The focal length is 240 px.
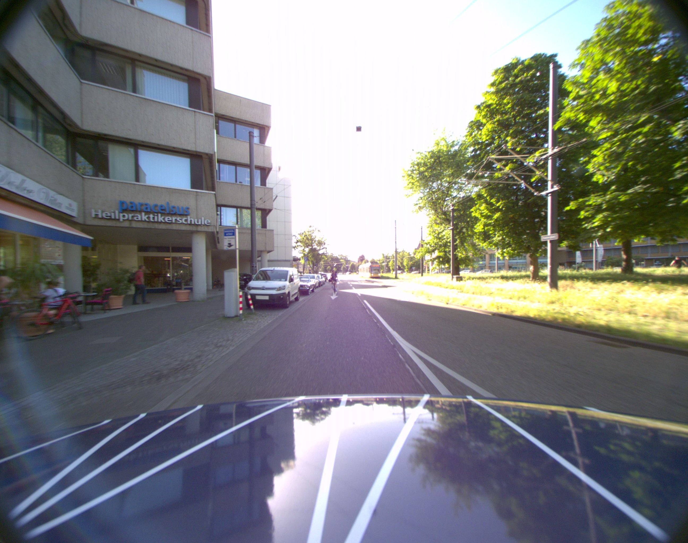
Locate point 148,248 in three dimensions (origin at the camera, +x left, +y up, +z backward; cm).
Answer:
(1424, 185, -1748)

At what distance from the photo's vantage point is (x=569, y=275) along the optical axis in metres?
20.1

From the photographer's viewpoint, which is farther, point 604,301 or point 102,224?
point 102,224

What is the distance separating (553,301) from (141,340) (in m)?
15.1

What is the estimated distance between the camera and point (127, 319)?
824cm

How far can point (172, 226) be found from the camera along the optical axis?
11321 mm

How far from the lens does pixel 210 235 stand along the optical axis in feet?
41.7

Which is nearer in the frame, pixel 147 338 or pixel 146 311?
pixel 147 338

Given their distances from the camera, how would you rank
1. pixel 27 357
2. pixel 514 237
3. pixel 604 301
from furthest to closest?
1. pixel 514 237
2. pixel 604 301
3. pixel 27 357

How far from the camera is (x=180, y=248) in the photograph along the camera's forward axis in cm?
1837

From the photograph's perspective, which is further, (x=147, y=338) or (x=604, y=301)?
(x=604, y=301)

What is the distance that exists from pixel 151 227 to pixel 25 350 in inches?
285

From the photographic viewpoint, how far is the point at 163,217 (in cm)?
1115

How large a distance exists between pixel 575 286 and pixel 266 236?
22096 mm

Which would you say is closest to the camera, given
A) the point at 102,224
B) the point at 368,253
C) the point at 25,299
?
the point at 25,299

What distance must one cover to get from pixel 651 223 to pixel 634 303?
15.8 feet

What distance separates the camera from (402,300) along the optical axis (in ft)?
45.0

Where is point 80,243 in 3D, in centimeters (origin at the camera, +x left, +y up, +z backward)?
(845, 98, -771)

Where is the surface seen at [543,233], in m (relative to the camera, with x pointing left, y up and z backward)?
(-11.67, 2.41, -14.24)

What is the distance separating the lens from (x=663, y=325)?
6.78 m

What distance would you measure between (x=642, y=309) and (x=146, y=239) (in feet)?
72.4

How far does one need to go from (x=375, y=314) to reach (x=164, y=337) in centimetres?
652

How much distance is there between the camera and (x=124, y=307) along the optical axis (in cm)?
1090
